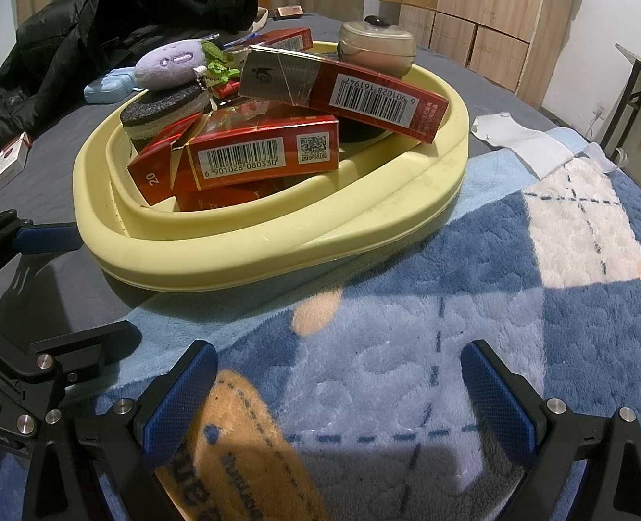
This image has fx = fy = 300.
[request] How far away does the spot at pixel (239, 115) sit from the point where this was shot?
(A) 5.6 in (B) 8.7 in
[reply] (A)
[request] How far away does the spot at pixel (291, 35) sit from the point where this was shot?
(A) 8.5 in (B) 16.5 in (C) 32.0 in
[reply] (A)
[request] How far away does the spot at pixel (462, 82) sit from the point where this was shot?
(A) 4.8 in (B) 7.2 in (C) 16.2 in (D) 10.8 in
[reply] (D)
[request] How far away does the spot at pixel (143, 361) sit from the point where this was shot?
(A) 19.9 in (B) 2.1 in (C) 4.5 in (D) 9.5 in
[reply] (C)
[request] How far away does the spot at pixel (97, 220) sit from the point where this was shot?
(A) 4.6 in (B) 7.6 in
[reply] (A)
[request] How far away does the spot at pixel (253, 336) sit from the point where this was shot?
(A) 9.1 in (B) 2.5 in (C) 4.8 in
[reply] (C)
